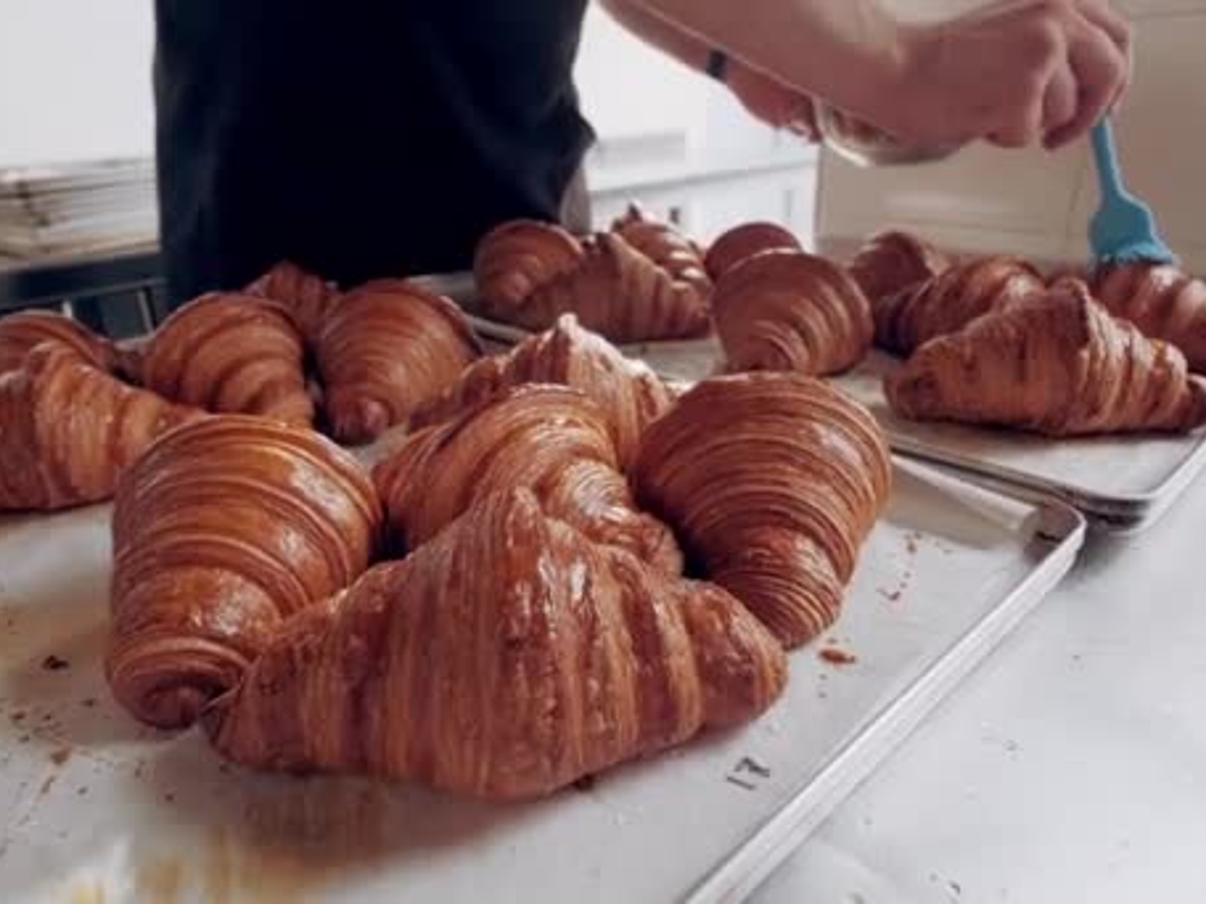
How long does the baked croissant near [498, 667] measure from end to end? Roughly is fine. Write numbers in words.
One hundred fifty millimetres
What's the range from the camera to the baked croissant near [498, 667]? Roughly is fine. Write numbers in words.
Three hundred fourteen millimetres
